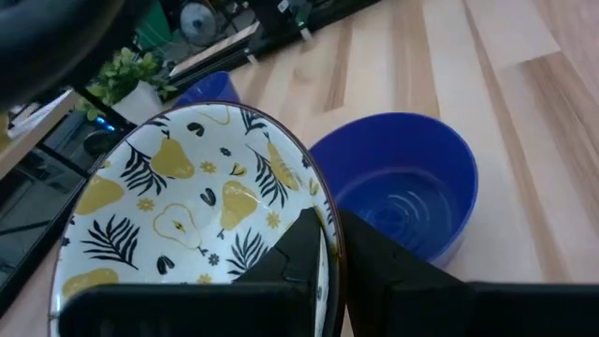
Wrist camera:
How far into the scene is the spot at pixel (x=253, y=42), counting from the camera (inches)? 21.4 in.
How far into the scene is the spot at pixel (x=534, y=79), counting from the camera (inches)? 8.9 in.
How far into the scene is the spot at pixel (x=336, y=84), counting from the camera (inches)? 14.4 in.
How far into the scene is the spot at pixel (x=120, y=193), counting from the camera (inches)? 5.7 in.
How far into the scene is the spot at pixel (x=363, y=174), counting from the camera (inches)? 9.4 in.
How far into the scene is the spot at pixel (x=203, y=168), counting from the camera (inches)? 5.8 in.
